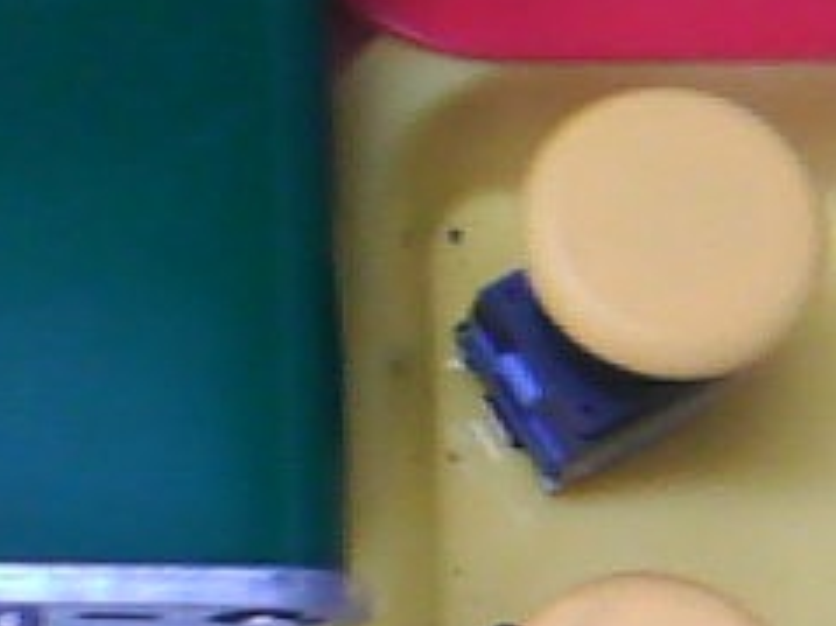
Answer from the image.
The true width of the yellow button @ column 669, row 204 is 3.7 cm.
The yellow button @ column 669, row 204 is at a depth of 21.9 cm.
